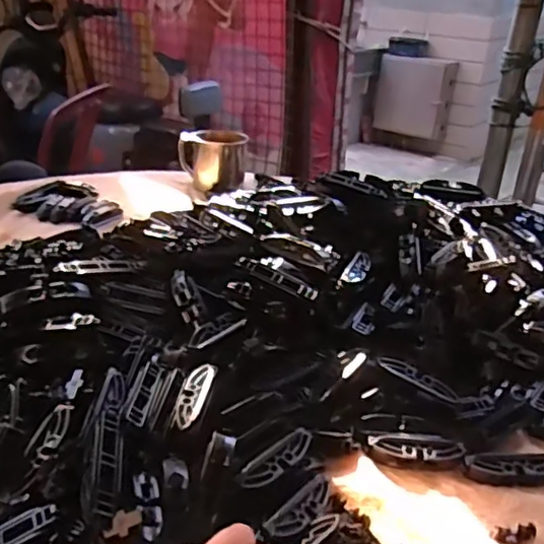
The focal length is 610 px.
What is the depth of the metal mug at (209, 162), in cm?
105.0
